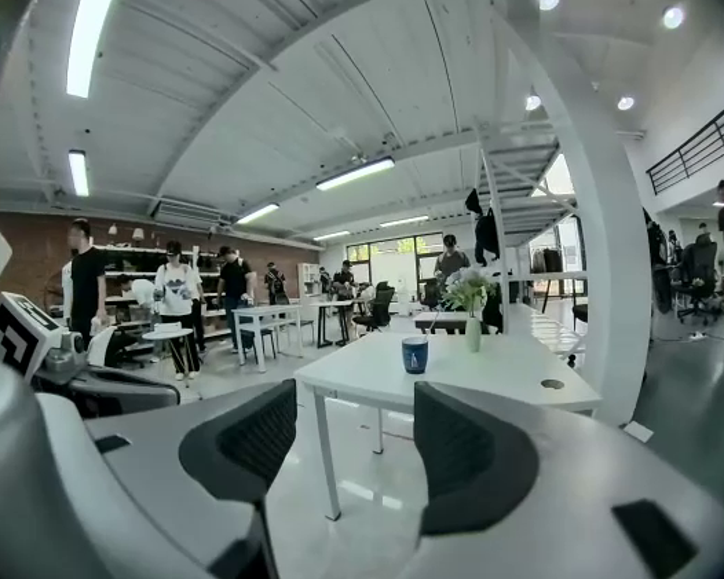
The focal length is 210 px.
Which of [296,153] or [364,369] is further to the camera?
[296,153]

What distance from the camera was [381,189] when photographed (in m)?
4.112

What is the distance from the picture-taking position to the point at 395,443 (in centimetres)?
125.2

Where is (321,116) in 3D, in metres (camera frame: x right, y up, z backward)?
(-0.461, 2.041, -1.966)

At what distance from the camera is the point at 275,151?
2.519 metres

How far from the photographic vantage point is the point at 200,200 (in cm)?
347.3

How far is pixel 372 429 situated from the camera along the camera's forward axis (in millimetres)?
1188

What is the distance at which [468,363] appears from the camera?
636mm

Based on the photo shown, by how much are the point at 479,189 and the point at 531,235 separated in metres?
0.858

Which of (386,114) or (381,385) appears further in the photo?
(386,114)

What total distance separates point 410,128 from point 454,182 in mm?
2066

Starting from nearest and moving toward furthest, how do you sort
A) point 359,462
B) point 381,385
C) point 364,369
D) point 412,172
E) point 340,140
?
point 381,385 → point 364,369 → point 359,462 → point 340,140 → point 412,172

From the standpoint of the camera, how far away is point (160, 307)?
1947 millimetres

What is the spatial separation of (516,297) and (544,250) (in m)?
3.680

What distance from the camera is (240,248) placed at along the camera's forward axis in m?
4.690

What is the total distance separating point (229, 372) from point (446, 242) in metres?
3.696

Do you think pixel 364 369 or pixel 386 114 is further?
pixel 386 114

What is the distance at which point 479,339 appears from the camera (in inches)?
28.37

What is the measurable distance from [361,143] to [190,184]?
3.154m

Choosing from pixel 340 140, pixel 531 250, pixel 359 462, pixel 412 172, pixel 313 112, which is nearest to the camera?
pixel 359 462

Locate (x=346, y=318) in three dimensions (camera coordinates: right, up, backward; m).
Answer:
(-0.297, -0.551, -3.914)

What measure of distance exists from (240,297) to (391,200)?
153.92 inches

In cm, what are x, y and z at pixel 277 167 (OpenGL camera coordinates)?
(-137.6, 200.1, -292.0)
